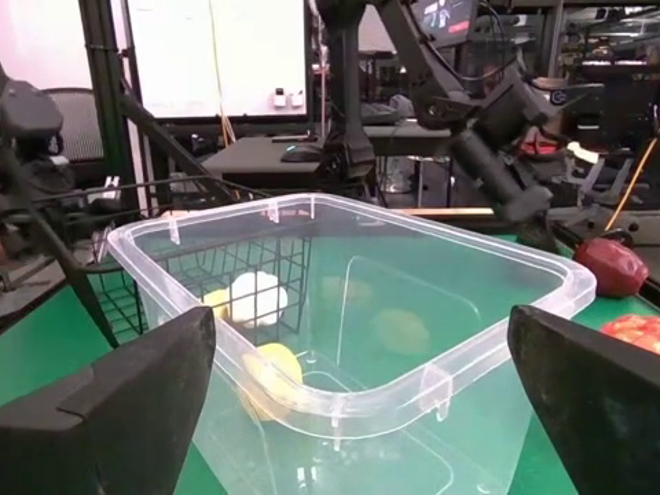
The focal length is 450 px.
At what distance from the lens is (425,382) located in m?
0.14

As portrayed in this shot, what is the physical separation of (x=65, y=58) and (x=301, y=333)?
381.1 centimetres

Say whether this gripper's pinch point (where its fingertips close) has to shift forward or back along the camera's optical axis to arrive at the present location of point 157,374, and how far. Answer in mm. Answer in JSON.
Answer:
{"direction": "back", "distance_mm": 32}

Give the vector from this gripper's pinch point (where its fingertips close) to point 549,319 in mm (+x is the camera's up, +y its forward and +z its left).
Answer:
(4, -13, -38)

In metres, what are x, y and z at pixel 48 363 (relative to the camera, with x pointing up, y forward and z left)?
(-0.109, 0.412, 0.264)

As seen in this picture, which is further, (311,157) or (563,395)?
(311,157)

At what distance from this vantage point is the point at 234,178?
43.89 inches

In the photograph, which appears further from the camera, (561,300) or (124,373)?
(561,300)

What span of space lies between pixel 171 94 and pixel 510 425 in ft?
12.64

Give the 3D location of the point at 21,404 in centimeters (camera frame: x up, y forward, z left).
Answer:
(-2.2, 6.1, 4.3)

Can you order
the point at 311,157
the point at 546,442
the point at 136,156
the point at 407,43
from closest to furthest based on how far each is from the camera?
the point at 546,442 → the point at 407,43 → the point at 136,156 → the point at 311,157

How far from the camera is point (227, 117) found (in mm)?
3612

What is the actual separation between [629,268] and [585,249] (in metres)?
0.05

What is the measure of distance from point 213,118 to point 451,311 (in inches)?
144.63

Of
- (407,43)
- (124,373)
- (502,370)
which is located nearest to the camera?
(124,373)

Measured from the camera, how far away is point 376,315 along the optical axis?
13.26 inches

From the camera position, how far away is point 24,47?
10.678 feet

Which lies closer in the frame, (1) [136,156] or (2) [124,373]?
(2) [124,373]

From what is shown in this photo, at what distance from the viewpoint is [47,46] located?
3269mm

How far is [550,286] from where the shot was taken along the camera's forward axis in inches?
9.28

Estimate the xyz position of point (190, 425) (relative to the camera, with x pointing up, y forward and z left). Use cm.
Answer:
(-3.7, 9.2, 2.9)

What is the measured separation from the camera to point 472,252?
0.27m

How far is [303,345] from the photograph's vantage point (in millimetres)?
402

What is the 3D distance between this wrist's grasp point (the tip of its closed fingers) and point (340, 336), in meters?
0.27

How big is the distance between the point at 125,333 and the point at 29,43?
149.34 inches

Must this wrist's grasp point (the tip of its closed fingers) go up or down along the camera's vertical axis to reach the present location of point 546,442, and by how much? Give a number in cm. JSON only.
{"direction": "down", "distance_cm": 11.9}

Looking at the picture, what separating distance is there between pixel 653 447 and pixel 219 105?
383.8 cm
